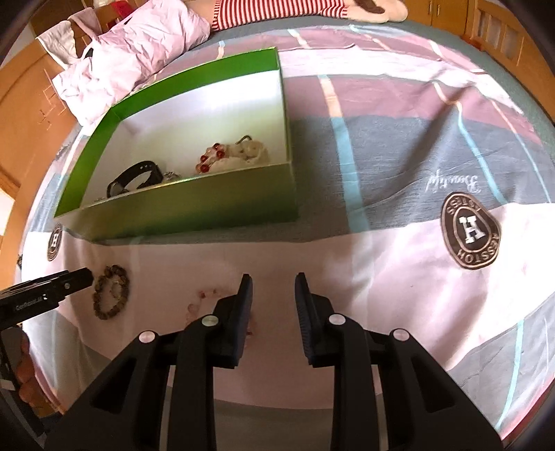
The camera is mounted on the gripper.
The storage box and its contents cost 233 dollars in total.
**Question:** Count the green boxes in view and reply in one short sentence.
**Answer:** There is one green box.

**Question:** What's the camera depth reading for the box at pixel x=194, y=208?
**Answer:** 0.15 m.

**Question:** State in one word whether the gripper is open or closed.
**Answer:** Open

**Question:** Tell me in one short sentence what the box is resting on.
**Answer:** The box is resting on a striped pink and grey cloth.

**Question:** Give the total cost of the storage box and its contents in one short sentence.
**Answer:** The total cost is 233 dollars.

